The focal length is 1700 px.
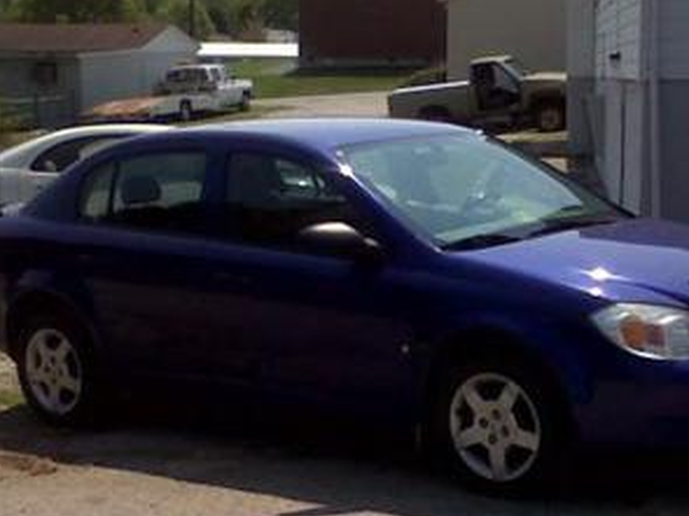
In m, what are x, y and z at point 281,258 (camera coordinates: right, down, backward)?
(-0.29, 0.00, -7.98)

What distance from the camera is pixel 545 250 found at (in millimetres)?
7306

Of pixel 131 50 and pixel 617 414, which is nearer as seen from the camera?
pixel 617 414

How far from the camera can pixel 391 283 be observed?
742 cm

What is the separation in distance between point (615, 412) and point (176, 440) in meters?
3.06

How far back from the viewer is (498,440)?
23.0 feet

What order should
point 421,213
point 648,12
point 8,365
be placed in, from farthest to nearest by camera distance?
point 648,12 > point 8,365 > point 421,213

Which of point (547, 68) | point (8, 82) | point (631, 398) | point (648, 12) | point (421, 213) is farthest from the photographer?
point (8, 82)

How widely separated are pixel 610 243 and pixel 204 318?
2059 millimetres

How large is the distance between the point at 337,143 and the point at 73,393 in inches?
85.1

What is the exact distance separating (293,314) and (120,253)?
4.22 ft

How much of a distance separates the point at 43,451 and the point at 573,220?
3114 millimetres

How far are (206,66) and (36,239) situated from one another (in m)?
51.2

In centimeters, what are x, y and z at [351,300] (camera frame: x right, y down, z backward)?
(3, 19, -758)

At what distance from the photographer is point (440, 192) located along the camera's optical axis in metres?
7.91

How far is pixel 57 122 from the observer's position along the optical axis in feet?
192

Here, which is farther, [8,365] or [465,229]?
[8,365]

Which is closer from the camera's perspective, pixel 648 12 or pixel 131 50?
pixel 648 12

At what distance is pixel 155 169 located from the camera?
8.78m

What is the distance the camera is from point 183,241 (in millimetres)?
8468

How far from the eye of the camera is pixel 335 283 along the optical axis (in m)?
7.67

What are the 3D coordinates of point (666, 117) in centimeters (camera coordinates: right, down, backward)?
(320, -140, -1683)

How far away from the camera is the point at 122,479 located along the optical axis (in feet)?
26.8
